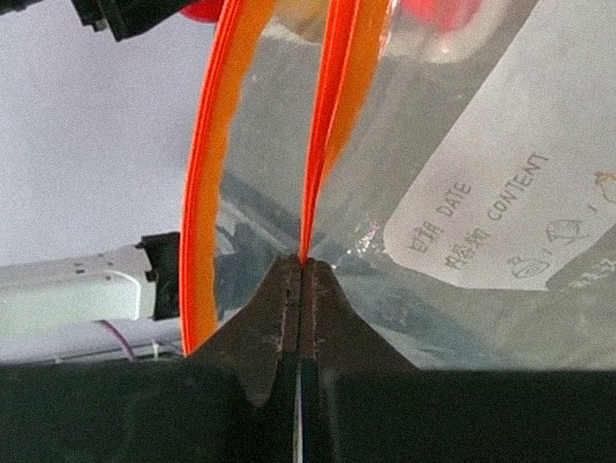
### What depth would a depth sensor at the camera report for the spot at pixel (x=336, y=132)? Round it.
Roughly 10 centimetres.

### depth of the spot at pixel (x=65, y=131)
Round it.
Roughly 85 centimetres.

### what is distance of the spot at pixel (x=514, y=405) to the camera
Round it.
Roughly 3 centimetres.

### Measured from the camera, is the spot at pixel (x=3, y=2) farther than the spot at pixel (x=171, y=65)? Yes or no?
No.

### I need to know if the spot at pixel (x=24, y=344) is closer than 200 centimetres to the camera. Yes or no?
Yes.

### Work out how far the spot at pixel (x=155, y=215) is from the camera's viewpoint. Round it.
Roughly 96 centimetres.

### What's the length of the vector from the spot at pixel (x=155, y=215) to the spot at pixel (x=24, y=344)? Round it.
Roughly 26 centimetres.

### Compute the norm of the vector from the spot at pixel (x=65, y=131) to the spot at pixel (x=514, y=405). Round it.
Roughly 90 centimetres.

